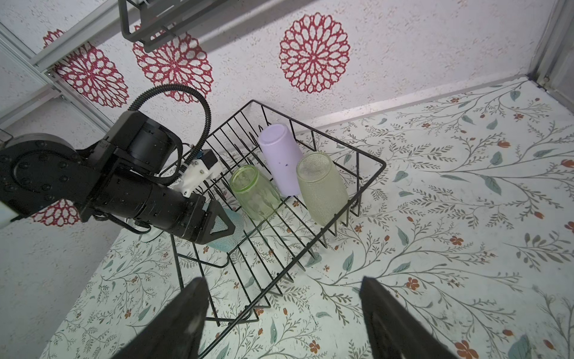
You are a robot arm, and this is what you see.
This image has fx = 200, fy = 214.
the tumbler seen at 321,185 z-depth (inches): 11.5
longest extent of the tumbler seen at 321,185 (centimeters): 10.5
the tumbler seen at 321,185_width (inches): 2.7
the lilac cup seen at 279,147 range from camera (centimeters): 35.9
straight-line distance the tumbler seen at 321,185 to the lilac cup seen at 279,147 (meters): 0.109
